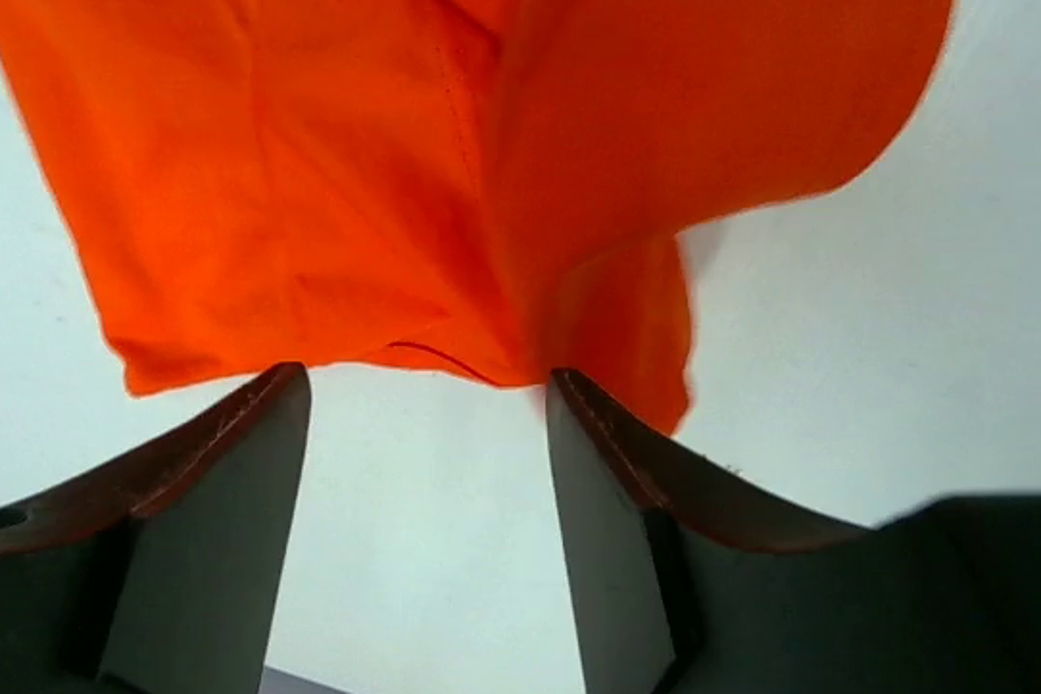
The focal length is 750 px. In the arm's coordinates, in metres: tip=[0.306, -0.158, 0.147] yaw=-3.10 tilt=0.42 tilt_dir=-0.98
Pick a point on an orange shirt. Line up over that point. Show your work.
Orange shirt: at (383, 93)
Where the gripper would land: (506, 205)
Error right in the image: about -0.045 m
Error up in the image: about 0.024 m
Image right, in the arm's axes = (cos(yaw), sin(yaw)) = (cos(-3.10), sin(-3.10)) = (-0.999, -0.042)
Image up, in the arm's axes = (-sin(yaw), cos(yaw)) = (0.042, -0.999)
Move = error right * image right + error up * image up = -0.045 * (-0.999, -0.042) + 0.024 * (0.042, -0.999) = (0.046, -0.022) m
New position = tip + move = (0.306, -0.158) + (0.046, -0.022) = (0.352, -0.180) m
Length of the move = sqrt(0.046^2 + (-0.022)^2) = 0.051 m
Lined up before moving (within 0.02 m)? 0.051 >= 0.02, so no
